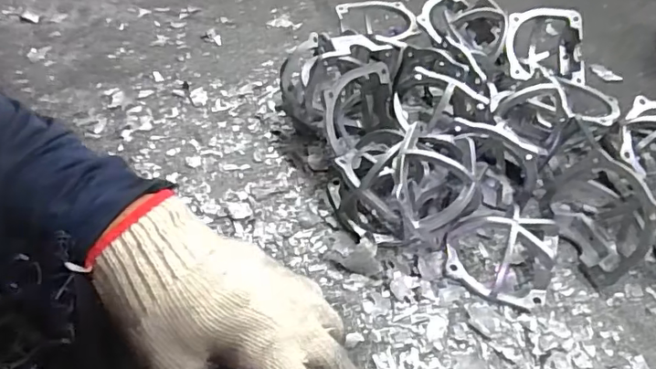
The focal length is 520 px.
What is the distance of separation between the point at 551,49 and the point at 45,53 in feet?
1.83

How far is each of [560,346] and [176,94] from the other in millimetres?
417

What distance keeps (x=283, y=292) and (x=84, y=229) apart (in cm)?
11.9

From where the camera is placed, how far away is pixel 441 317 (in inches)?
14.85

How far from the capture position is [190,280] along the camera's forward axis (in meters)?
0.29

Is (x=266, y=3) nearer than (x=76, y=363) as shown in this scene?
Yes

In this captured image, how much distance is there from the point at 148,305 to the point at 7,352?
838 millimetres

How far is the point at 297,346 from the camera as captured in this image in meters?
0.29

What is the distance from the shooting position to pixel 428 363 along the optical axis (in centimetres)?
35.3

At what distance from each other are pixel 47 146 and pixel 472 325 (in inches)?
12.02

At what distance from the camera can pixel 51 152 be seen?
0.31 meters

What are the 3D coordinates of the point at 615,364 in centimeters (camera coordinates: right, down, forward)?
(19.7, 12.4, 35.6)

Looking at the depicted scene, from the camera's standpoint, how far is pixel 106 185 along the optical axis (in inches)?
12.40

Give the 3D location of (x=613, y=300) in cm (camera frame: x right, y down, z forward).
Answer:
(21.5, 8.7, 39.1)

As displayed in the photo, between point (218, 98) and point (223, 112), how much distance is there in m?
0.02

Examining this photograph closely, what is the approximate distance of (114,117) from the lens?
0.51 meters

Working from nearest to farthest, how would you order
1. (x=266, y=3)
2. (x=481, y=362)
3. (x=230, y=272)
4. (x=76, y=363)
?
(x=230, y=272), (x=481, y=362), (x=266, y=3), (x=76, y=363)

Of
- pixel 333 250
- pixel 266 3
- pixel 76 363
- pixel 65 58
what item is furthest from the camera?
pixel 76 363

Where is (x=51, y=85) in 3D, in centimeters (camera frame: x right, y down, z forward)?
(-28.8, -10.3, 54.1)

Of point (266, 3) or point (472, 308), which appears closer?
point (472, 308)

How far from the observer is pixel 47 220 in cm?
29.5

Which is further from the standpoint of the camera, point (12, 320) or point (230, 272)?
point (12, 320)

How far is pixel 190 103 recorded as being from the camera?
526mm
